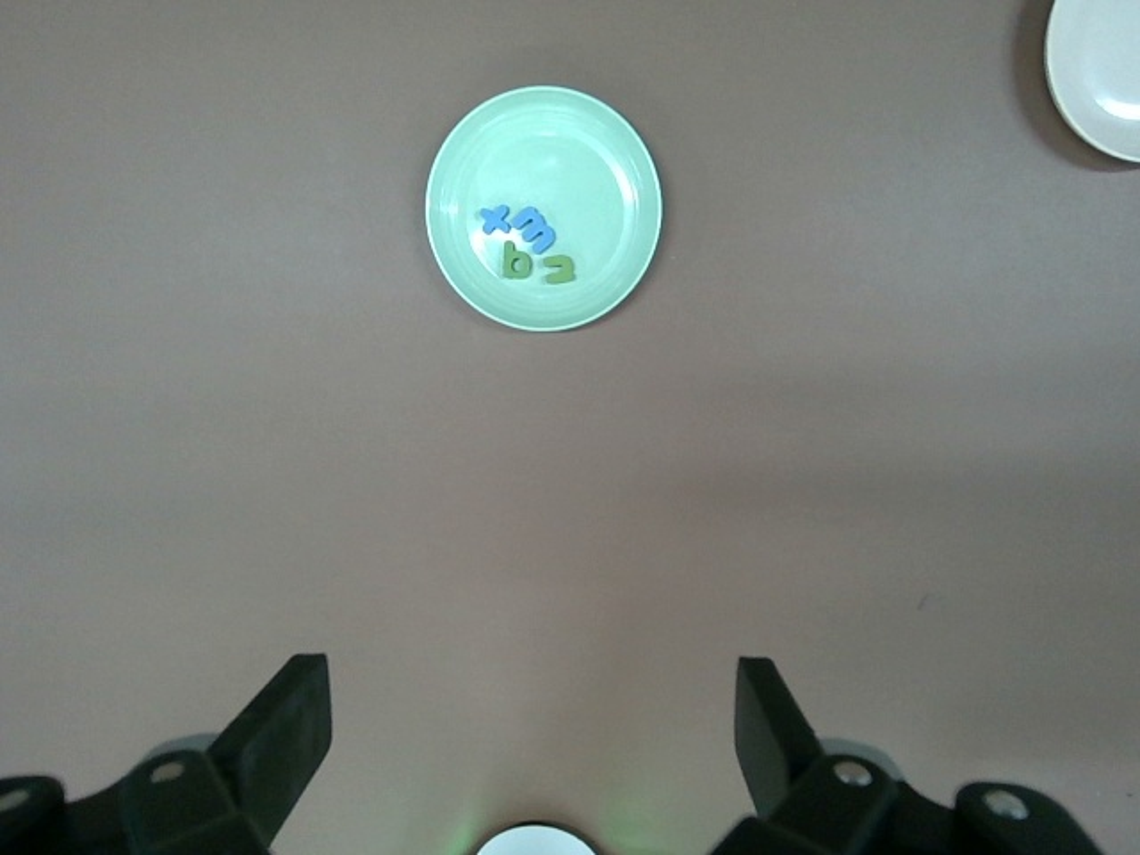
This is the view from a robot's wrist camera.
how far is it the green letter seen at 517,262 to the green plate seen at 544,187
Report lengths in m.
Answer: 0.07 metres
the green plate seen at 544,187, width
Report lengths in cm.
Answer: 20 centimetres
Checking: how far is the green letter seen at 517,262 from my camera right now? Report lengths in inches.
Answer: 24 inches
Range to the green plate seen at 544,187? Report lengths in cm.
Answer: 60 centimetres
